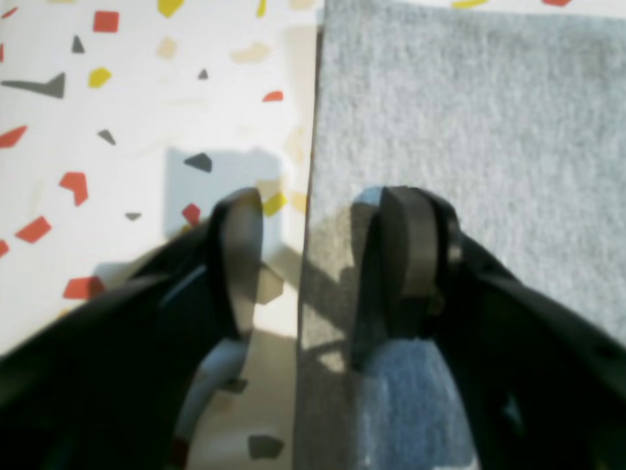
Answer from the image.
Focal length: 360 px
Depth comparison between the tabletop seen at x=103, y=131 and point x=579, y=226: which is farther? Answer: The tabletop seen at x=103, y=131.
Depth comparison between point x=124, y=309 and point x=551, y=196: which is farther? Answer: Point x=551, y=196.
Depth comparison between point x=5, y=153 and point x=337, y=334: which is farther? Answer: Point x=5, y=153.
Find the real distance, not the image one, between point x=579, y=226 and the tabletop seen at x=103, y=131. Answer: 0.172m.
How far is point x=290, y=264 located from point x=122, y=246? Answer: 0.059m.
what is distance of point x=122, y=246 to the camera Answer: 0.126m.
depth of point x=290, y=264 Answer: 0.119m.
